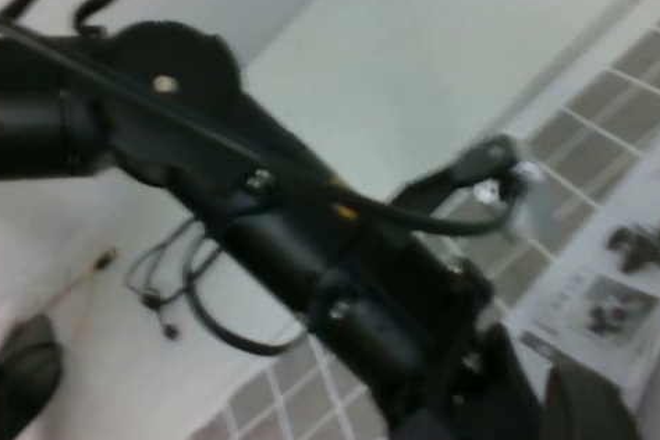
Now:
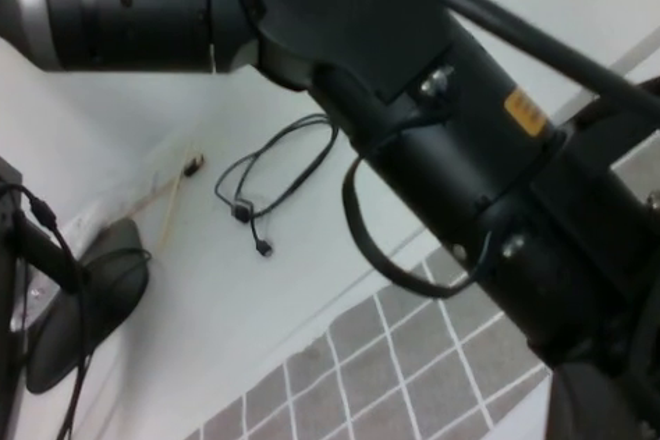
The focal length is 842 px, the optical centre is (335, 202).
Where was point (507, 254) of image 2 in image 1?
[334, 316]
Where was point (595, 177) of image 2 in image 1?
[401, 249]
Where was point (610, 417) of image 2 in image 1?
on the gripper
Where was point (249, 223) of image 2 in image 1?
[157, 309]
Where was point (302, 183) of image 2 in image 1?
[206, 268]
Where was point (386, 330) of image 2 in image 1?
[278, 400]
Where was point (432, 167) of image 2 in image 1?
[273, 251]
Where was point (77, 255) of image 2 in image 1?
out of view
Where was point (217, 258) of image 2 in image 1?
[128, 345]
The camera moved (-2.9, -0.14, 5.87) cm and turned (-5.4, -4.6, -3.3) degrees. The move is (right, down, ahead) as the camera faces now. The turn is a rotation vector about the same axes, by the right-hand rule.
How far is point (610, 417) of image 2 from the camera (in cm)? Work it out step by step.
Same point in image 1: it moves with the camera, so can't triangulate
Estimated depth: about 9.8 cm
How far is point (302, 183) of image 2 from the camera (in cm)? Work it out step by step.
Same point in image 1: (206, 268)
Lens distortion: small
Without the rotation = (206, 268) rotated by (5.4, 4.6, 3.3) degrees = (273, 183)
Disparity in x = 273 - 302 = -29 px
Pixels from centre = 273 - 335 = -62 px
Depth = (focal length * move right - pixels from centre * move ahead) / disparity = (842 * (-2.9) - (-62) * 5.87) / (-29) = (-2441.8 - (-363.94)) / (-29) = -2077.86 / (-29) = 71.7 cm
